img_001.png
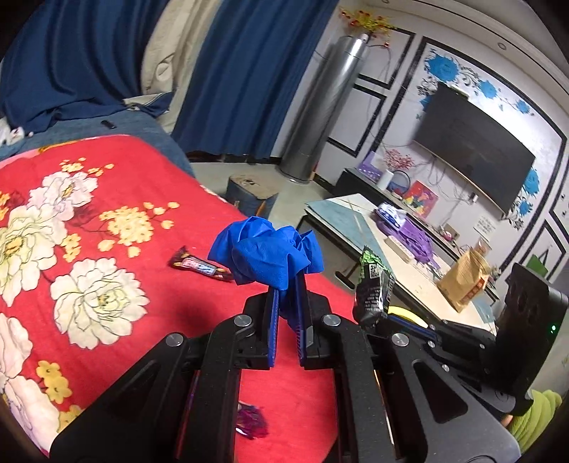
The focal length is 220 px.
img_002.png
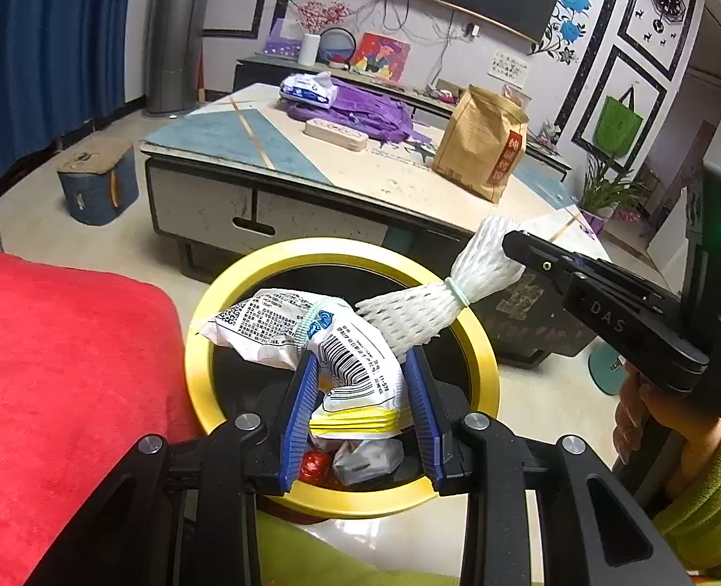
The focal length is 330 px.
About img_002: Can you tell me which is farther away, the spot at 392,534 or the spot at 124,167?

the spot at 124,167

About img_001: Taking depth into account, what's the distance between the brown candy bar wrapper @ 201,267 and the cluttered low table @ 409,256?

0.90 m

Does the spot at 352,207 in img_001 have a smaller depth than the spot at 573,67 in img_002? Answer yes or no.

yes

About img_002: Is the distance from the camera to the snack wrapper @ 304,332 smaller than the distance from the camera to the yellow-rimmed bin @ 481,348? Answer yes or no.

yes

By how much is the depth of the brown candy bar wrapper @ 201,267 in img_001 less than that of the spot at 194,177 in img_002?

0.38 m

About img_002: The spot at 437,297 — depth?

0.21 m

